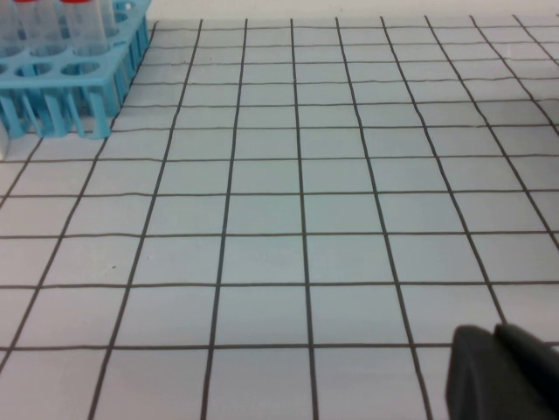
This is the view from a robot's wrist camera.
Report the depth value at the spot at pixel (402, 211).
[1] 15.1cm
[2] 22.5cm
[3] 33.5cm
3
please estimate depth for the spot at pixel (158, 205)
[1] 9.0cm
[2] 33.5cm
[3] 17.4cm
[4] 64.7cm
2
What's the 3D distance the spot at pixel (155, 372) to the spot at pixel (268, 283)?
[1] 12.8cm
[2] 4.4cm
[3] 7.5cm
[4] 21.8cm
3
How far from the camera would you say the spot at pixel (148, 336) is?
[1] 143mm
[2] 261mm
2
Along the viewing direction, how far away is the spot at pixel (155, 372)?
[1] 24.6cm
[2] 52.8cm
1
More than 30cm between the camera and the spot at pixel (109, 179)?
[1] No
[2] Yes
2
